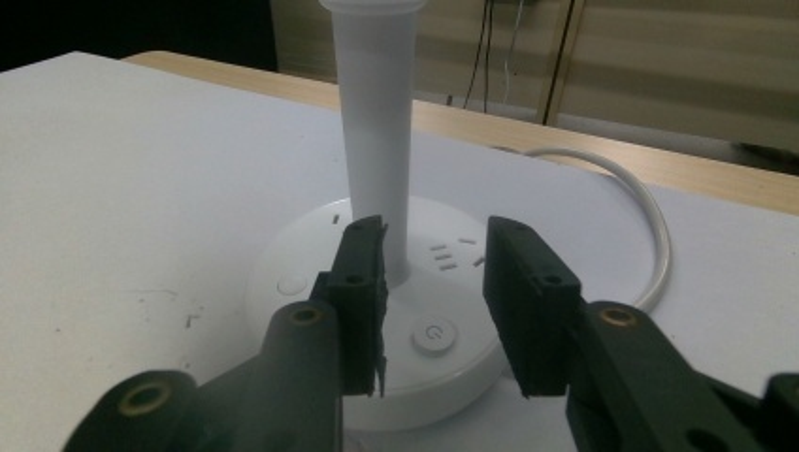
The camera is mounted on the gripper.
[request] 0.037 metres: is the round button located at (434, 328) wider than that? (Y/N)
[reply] N.
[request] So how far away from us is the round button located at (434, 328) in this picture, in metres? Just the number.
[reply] 0.149
